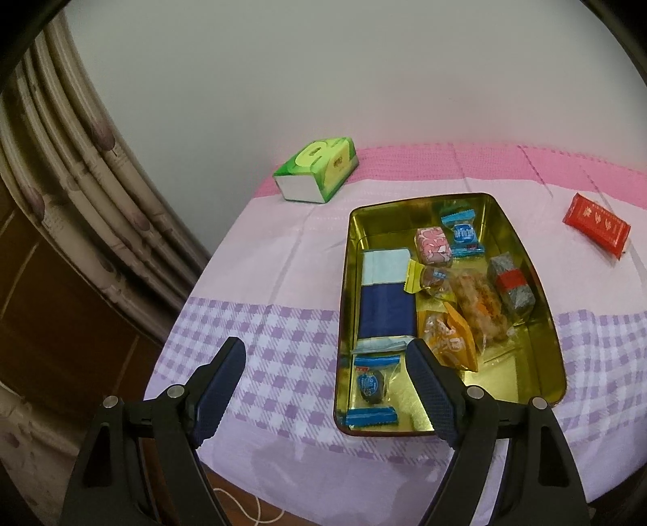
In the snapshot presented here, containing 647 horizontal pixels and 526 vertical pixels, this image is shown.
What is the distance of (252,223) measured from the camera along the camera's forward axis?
436mm

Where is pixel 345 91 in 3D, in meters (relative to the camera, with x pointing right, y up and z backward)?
(0.043, 0.362, -0.396)

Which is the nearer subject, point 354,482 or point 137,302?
point 354,482

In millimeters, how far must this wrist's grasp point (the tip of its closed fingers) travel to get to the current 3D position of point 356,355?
96

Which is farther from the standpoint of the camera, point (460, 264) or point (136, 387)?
point (136, 387)

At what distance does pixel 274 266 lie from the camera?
0.339 metres

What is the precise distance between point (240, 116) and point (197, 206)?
1.356 feet

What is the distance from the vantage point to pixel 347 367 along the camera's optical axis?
0.194 m

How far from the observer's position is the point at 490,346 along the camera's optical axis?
0.171 meters

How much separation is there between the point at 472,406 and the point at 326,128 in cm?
55.0

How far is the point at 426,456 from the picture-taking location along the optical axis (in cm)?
14.5

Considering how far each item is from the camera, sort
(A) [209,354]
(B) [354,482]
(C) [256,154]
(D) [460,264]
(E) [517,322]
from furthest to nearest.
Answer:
(C) [256,154] → (A) [209,354] → (D) [460,264] → (E) [517,322] → (B) [354,482]

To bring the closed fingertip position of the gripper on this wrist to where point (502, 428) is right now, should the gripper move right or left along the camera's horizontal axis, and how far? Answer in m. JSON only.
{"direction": "right", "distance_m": 0.057}

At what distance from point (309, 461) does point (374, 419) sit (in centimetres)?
7.1

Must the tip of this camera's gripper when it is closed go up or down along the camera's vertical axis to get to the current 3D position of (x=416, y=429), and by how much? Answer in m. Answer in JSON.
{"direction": "down", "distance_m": 0.090}

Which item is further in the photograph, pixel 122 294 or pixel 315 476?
pixel 122 294

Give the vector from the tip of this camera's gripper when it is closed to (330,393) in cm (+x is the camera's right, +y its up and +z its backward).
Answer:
(0.6, -7.3, -7.6)

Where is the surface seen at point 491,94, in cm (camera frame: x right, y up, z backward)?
(32.2, 34.4, -30.1)

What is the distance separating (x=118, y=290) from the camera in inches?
24.62

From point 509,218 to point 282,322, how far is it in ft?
1.054

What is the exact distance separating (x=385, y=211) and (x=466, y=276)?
0.401 feet

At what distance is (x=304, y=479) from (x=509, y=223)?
309mm

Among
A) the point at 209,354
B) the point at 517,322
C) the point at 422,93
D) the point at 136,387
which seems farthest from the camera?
the point at 136,387

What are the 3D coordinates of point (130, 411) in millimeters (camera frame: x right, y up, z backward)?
(-67, -48, -56)

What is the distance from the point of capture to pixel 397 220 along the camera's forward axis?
28.9 cm

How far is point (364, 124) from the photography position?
44.8cm

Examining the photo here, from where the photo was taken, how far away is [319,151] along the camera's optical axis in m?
0.395
